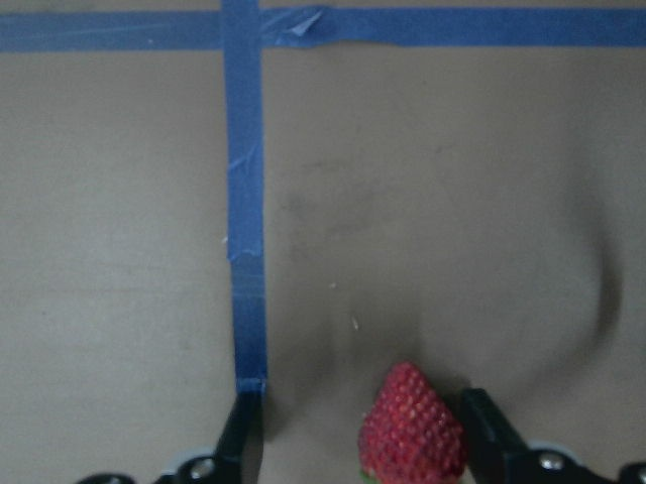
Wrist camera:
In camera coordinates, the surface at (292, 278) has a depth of 14 cm.
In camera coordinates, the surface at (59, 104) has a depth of 13 cm.
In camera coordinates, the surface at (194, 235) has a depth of 14 cm.
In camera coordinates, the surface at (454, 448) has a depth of 13 cm.
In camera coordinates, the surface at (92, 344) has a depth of 14 cm.
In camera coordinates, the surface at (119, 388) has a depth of 15 cm.
